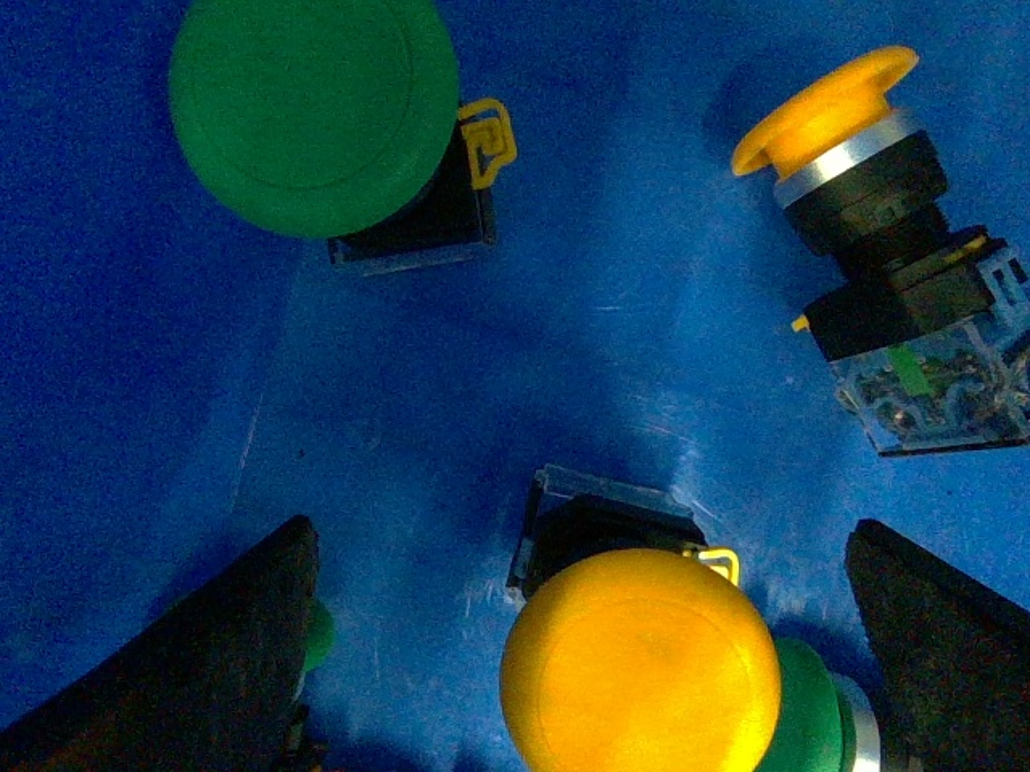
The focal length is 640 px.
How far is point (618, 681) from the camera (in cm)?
8.2
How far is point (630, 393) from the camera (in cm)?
15.4
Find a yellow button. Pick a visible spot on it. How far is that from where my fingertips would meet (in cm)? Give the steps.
Where the fingertips would meet: pixel (570, 529), depth ≈ 10.2 cm
Yellow button: pixel (639, 674), depth ≈ 8.2 cm
Ahead = object depth − fingertip depth = 8.2 − 10.2 = -2.0 cm
Right of the fingertips ≈ 0.7 cm
Down from the fingertips ≈ 1.5 cm
Distance = √(ahead² + right² + down²) = √((-2.0)² + 0.7² + 1.5²) = 2.6 cm
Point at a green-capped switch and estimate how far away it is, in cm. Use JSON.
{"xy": [314, 113], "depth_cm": 8.6}
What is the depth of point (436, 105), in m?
0.087
